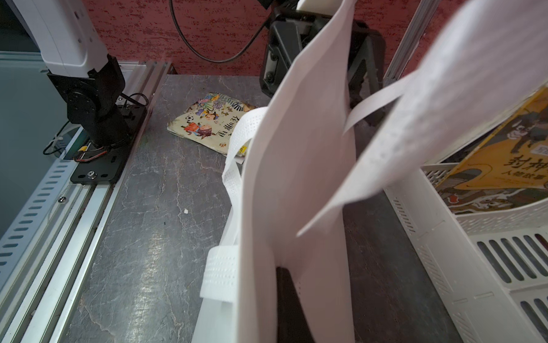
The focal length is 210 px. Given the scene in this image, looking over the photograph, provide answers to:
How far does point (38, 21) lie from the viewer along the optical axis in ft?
0.775

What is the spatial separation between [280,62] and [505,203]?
1.313 ft

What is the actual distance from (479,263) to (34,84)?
90.3 centimetres

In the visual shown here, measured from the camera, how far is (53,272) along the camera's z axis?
0.926 feet

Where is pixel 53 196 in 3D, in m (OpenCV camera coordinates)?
(-0.357, 0.037, 0.335)

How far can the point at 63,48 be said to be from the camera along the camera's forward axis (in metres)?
0.258

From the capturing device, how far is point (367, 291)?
0.975 feet

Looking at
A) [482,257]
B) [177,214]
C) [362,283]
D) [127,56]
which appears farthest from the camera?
[127,56]

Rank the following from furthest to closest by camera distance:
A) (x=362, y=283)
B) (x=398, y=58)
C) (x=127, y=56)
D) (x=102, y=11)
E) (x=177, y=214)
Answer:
(x=398, y=58), (x=127, y=56), (x=102, y=11), (x=177, y=214), (x=362, y=283)

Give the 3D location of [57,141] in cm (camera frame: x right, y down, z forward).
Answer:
(-41.7, -5.5, 39.4)

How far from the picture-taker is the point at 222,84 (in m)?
0.561

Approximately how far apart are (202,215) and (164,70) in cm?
46.1

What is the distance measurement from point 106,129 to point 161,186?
0.445 feet

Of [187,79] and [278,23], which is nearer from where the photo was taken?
[278,23]

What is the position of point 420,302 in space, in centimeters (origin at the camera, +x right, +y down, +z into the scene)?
(20.2, 16.7, 29.5)

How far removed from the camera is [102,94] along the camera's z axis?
1.015 ft

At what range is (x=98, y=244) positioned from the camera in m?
0.302

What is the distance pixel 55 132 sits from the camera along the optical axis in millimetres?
411

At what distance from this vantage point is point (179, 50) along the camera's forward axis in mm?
587

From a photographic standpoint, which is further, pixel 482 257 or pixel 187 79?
pixel 187 79

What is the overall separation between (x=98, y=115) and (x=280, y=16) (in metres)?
0.331

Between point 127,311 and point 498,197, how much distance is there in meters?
0.533

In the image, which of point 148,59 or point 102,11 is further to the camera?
point 148,59
